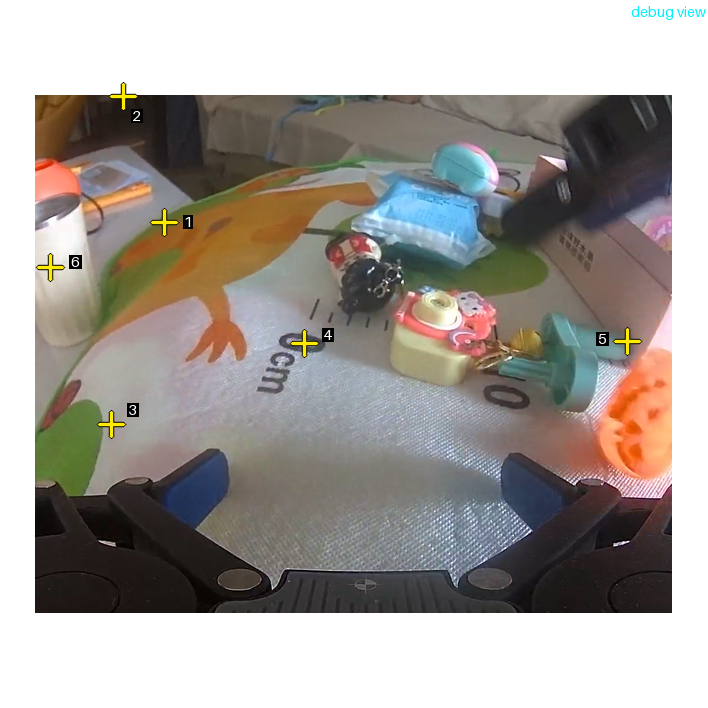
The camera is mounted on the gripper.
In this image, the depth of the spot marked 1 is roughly 49.8 cm.
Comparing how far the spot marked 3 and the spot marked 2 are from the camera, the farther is the spot marked 2.
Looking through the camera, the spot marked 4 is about 20.7 cm away.
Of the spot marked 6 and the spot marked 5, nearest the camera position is the spot marked 5.
